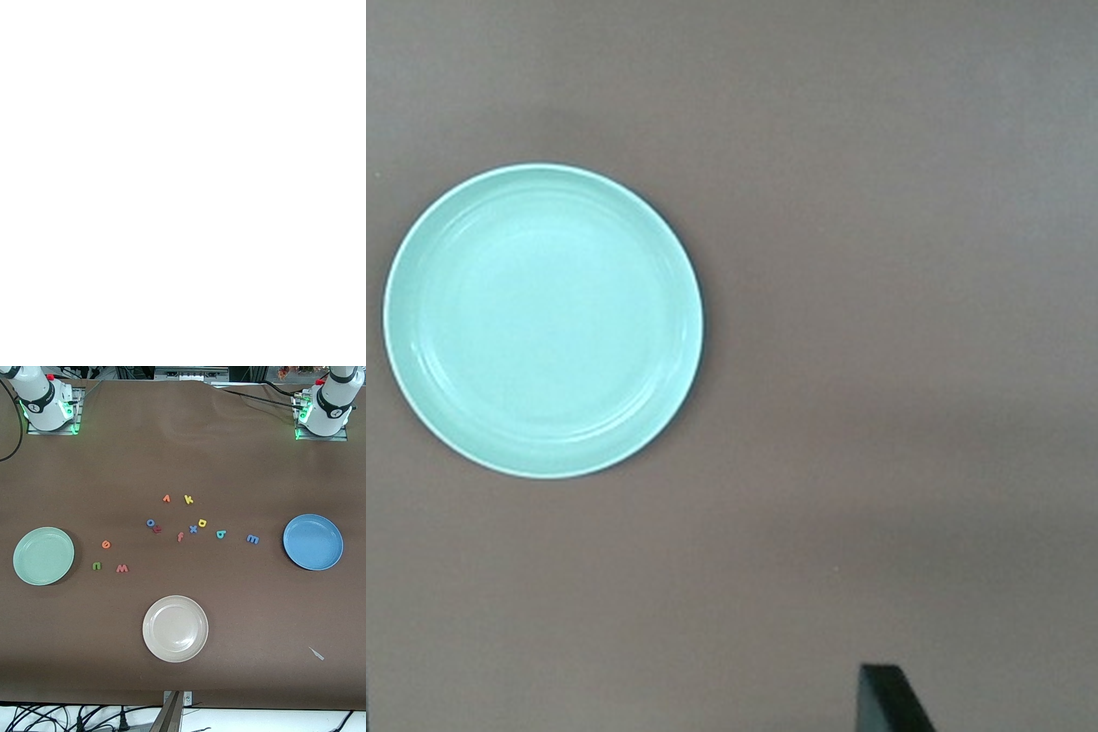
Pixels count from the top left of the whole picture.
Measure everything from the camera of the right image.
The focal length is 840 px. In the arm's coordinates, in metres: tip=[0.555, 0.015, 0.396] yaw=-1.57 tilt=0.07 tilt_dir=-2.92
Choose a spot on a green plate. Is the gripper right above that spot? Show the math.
Green plate: pixel (544, 319)
Going straight down, the gripper lands at: (643, 362)
Offset right in the picture ~ -0.063 m
Offset up in the picture ~ 0.029 m
Picture right, in the arm's axes = (cos(yaw), sin(yaw)) = (cos(-1.57), sin(-1.57)) = (0.001, -1.000)
Picture up, in the arm's axes = (-sin(yaw), cos(yaw)) = (1.000, 0.001)
Move = offset right * picture right + offset up * picture up = -0.063 * (0.001, -1.000) + 0.029 * (1.000, 0.001) = (0.029, 0.063) m
New position = tip + move = (0.555, 0.015) + (0.029, 0.063) = (0.584, 0.078) m
Length of the move = sqrt(0.029**2 + 0.063**2) = 0.069 m
Lined up (within 0.02 m)? 0.069 >= 0.02, so no
